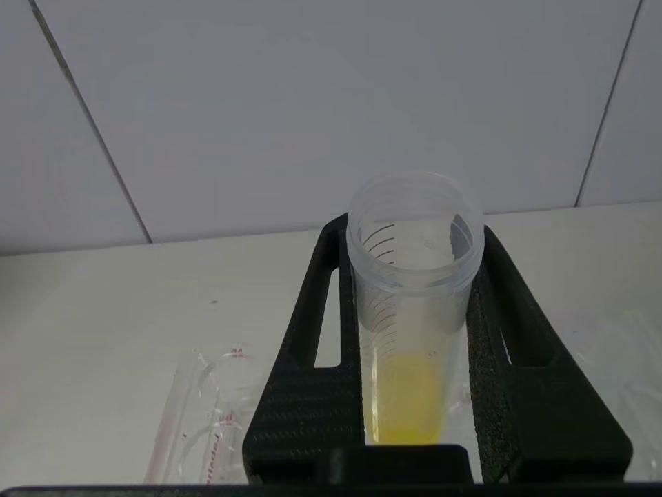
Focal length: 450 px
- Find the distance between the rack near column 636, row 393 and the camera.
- Around 26.6 cm.
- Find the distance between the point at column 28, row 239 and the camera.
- Around 42.7 cm.
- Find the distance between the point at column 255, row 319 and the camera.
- Around 34.6 cm.
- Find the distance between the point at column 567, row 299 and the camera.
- Around 32.6 cm.
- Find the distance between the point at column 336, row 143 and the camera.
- Around 36.1 cm.
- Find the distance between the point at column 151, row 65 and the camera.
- Around 32.0 cm.
